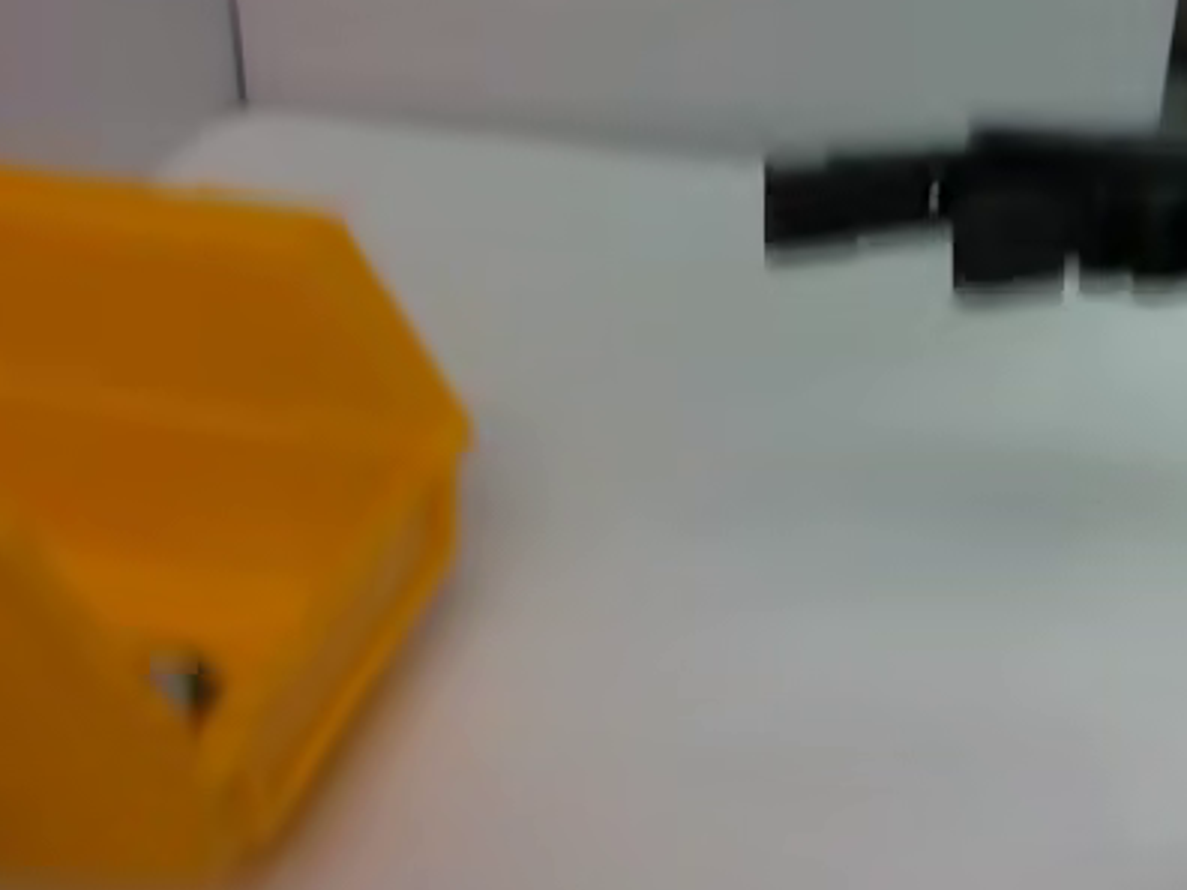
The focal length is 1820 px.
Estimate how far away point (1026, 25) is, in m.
0.760
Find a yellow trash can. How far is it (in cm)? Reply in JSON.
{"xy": [151, 543], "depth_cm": 50.7}
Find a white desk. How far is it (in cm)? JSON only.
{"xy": [960, 663], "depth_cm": 49.9}
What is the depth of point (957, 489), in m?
0.572
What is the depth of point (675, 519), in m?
0.552
